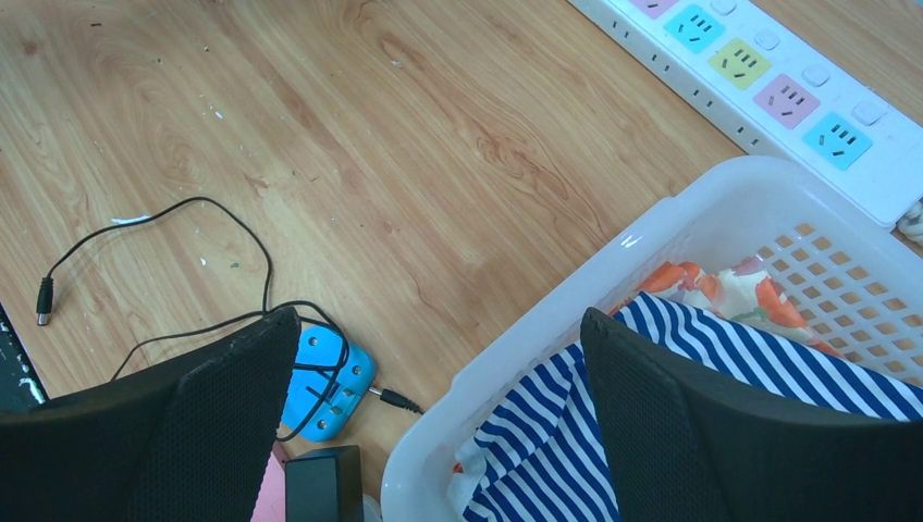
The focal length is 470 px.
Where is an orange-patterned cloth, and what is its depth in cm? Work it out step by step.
Location: (738, 293)
Edge pixels: (739, 321), (759, 260)
Apparent size = sqrt((759 - 739)^2 + (321 - 260)^2) = 64 px
Physical size ≈ 3.6 cm
Distance = focal length * physical size / apparent size = 470 * 3.6 / 64 = 26.4 cm
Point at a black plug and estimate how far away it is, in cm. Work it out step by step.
Location: (46, 288)
Edge pixels: (42, 325), (47, 276)
Apparent size = sqrt((47 - 42)^2 + (325 - 276)^2) = 49 px
Physical size ≈ 3.7 cm
Distance = focal length * physical size / apparent size = 470 * 3.7 / 49 = 35.5 cm
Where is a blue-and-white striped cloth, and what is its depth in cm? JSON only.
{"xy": [546, 481], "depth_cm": 24.6}
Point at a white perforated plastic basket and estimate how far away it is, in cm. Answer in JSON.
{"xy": [758, 207], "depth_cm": 24.4}
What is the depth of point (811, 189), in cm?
22.8
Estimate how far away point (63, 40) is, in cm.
41.4
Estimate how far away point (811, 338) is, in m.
0.256
